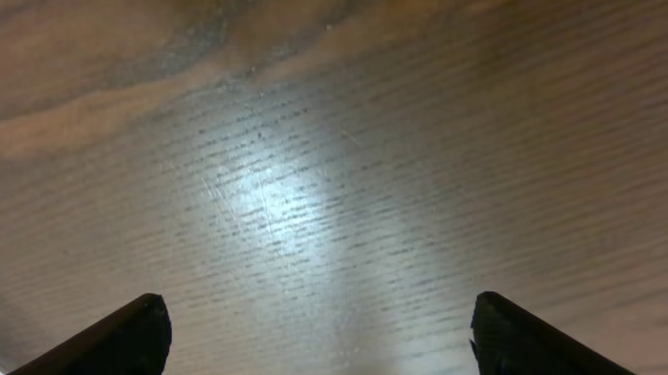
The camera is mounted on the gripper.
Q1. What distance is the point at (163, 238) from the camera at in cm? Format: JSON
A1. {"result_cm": 17.0}

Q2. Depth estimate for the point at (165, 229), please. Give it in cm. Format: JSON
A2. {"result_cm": 16.7}

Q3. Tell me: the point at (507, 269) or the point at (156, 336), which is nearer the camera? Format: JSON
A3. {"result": "point at (156, 336)"}

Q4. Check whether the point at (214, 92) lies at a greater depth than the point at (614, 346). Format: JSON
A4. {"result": false}

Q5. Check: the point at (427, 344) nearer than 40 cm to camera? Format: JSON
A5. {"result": true}

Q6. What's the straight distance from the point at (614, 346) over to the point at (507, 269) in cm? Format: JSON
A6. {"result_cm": 8.6}

